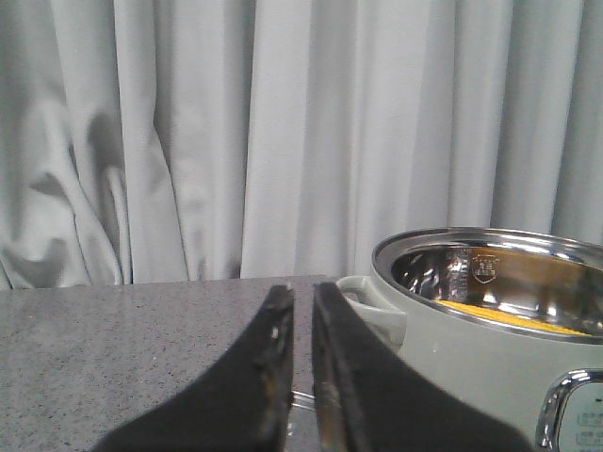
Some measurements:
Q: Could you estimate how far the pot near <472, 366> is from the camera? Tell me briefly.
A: 301 mm or so.
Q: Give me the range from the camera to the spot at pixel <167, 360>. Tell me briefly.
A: Maybe 483 mm.
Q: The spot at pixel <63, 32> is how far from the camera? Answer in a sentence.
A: It's about 577 mm away.
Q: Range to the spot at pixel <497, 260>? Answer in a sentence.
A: It's roughly 483 mm from the lens.
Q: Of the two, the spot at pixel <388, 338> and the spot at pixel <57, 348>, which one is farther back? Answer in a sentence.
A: The spot at pixel <57, 348> is the farther one.
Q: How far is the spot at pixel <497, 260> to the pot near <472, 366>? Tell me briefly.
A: Just about 210 mm.
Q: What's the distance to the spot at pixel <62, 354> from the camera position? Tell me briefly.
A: Roughly 489 mm from the viewpoint.
